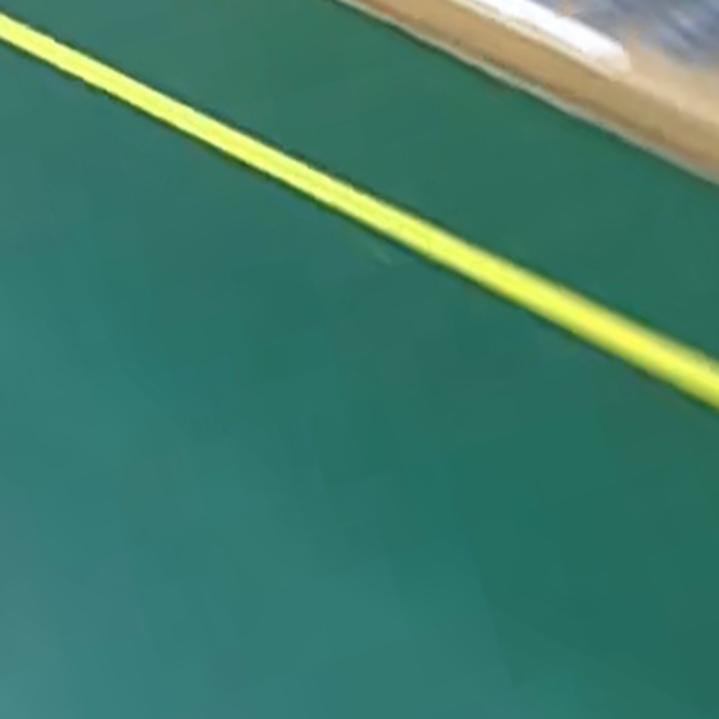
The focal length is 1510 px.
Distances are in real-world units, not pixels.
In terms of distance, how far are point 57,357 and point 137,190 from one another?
0.07 meters

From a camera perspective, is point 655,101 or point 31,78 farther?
point 31,78

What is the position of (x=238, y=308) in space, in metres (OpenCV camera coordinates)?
(-0.036, -0.015, 0.455)

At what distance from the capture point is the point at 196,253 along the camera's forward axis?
469 mm

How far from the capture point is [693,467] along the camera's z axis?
0.39 m

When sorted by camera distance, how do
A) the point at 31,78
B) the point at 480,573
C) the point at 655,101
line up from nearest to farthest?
the point at 480,573, the point at 655,101, the point at 31,78

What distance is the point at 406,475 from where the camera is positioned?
16.02 inches

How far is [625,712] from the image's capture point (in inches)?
13.72

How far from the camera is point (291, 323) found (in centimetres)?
44.7

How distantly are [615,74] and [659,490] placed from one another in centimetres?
16.9

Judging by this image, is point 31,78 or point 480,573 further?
point 31,78

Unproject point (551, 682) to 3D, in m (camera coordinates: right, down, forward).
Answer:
(0.045, 0.075, 0.360)

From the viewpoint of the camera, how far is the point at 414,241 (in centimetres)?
47.0

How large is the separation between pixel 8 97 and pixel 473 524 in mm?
252

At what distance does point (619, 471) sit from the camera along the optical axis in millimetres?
393

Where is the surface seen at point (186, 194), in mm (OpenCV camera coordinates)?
(-55, -53, 489)

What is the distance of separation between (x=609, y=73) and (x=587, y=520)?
17.8 cm

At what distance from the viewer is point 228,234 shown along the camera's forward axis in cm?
47.5

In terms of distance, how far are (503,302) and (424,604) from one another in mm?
105

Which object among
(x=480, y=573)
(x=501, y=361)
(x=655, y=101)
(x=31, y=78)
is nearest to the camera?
(x=480, y=573)

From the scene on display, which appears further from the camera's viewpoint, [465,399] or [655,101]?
[655,101]

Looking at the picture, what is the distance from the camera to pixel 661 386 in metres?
0.41

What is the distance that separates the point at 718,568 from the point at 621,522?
2.7 centimetres
